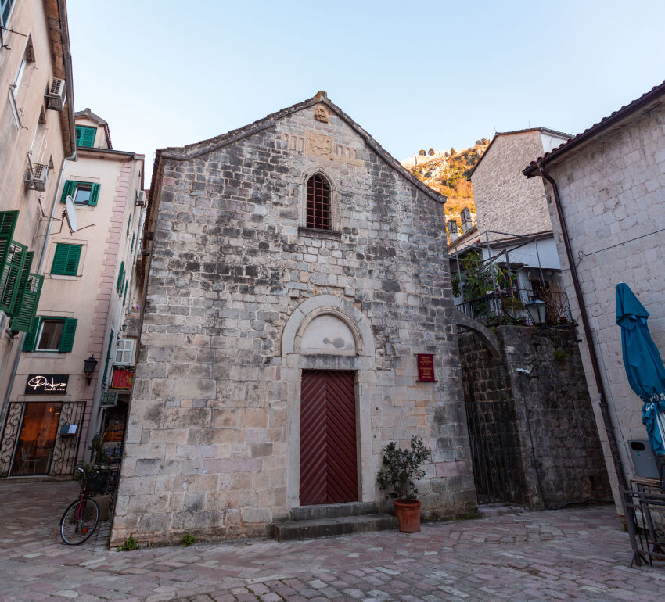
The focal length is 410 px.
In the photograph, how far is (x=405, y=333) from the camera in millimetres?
8961

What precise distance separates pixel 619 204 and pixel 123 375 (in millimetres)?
19893

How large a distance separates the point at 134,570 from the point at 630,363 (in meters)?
7.76

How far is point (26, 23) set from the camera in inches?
294

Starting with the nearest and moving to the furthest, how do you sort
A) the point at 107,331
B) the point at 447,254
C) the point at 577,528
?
the point at 577,528, the point at 447,254, the point at 107,331

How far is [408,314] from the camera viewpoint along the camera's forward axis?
912 cm

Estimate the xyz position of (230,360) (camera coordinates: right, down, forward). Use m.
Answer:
(-1.89, 1.11, 7.50)

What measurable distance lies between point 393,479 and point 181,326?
4.92m

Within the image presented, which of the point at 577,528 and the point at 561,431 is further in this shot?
the point at 561,431

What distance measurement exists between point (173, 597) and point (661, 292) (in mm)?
8651

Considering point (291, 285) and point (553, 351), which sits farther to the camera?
point (553, 351)

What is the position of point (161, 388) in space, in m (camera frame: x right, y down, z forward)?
(-2.94, 1.50, 6.99)

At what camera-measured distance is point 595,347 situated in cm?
802

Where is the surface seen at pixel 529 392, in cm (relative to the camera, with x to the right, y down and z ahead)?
(491, 229, 1013)

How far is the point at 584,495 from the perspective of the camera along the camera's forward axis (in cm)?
978

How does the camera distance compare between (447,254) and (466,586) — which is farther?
(447,254)

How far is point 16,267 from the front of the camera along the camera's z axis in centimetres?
815

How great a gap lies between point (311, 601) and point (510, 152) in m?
21.8

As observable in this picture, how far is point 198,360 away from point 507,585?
5.62 meters

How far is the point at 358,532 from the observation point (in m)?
7.17

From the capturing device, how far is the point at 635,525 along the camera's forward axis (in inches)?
265

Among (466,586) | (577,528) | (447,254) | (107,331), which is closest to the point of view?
(466,586)

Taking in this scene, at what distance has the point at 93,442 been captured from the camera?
26.0 feet
